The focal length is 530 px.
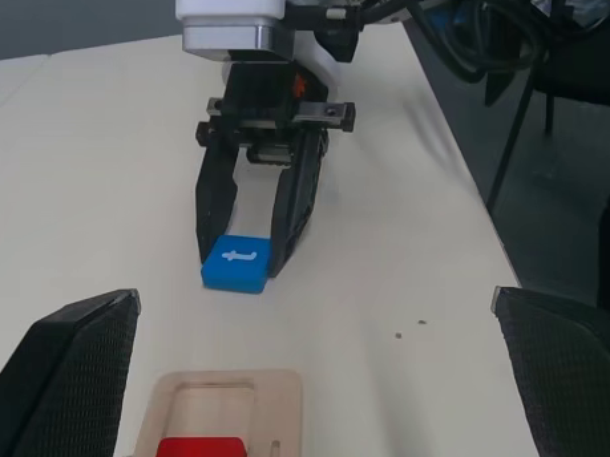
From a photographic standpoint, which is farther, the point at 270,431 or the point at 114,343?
the point at 270,431

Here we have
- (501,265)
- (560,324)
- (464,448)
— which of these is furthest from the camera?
(501,265)

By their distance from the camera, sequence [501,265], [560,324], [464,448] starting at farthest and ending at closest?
[501,265] > [464,448] > [560,324]

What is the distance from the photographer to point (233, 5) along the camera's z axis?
0.21 metres

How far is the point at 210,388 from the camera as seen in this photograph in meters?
0.20

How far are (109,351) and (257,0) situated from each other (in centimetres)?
16.5

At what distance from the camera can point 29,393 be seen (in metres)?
0.06

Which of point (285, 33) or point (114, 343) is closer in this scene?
point (114, 343)

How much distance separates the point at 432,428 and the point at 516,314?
0.350ft

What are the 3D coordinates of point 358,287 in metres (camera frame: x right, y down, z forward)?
(0.025, 0.028, 0.246)

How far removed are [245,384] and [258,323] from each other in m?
0.03

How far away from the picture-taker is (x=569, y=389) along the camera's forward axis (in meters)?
0.08

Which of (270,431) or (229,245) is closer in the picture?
(270,431)

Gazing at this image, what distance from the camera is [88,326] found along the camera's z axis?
3.02 inches

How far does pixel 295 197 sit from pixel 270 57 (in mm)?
66

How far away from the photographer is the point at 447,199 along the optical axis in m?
0.30

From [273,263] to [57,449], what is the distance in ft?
0.62

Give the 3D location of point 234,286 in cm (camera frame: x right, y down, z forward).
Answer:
(-3.4, 2.8, 24.5)

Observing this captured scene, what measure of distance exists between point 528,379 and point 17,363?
0.273ft

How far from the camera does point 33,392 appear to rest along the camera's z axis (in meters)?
0.06

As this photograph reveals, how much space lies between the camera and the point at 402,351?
21.5 cm

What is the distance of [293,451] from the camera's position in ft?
0.58

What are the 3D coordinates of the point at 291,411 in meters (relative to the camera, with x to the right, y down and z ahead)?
(-0.005, 0.069, 0.193)
